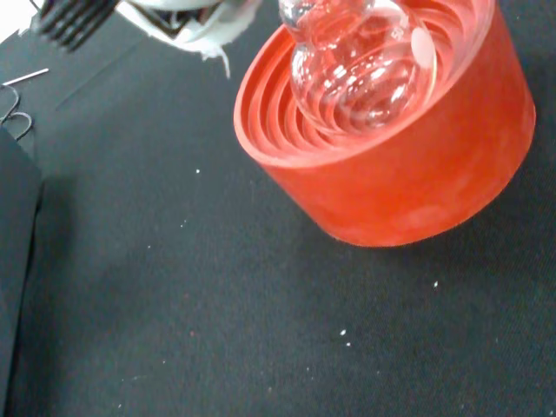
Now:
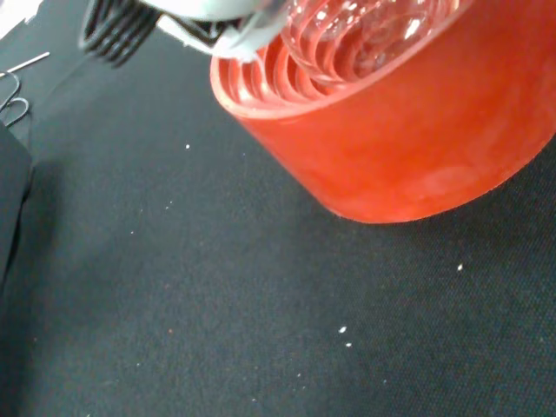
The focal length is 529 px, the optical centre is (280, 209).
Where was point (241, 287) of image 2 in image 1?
[255, 297]
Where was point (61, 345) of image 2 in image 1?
[87, 346]
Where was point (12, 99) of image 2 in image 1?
[13, 113]
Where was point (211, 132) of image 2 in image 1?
[220, 159]
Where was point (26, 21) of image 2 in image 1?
[19, 33]
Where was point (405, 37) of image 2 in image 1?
[392, 99]
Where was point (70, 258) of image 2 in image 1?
[90, 268]
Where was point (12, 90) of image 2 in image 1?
[12, 104]
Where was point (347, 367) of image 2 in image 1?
[347, 362]
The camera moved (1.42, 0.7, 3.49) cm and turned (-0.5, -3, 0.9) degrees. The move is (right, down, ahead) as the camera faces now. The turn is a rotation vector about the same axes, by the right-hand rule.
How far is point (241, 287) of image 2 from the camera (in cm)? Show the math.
Match in image 1: (255, 297)
Lens distortion: small
With the camera's turn undone = (255, 297) rotated by (0.5, 3, -0.9) degrees = (284, 292)
Parallax in x = 284 − 241 = 43 px
Pixels from centre = 284 − 280 = 4 px
Depth = (focal length × move right − pixels from centre × move ahead) / parallax = (529 × 1.42 − 4 × 3.49) / 43 = (751.18 − 13.96) / 43 = 737.22 / 43 = 17.1 cm
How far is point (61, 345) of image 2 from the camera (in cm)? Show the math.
Match in image 1: (87, 346)
Lens distortion: small
With the camera's turn undone = (87, 346) rotated by (0.5, 3, -0.9) degrees = (120, 342)
Parallax in x = 120 − 61 = 59 px
Pixels from centre = 120 − 280 = -160 px
Depth = (focal length × move right − pixels from centre × move ahead) / parallax = (529 × 1.42 − (-160) × 3.49) / 59 = (751.18 − (-558.4)) / 59 = 1309.58 / 59 = 22.2 cm
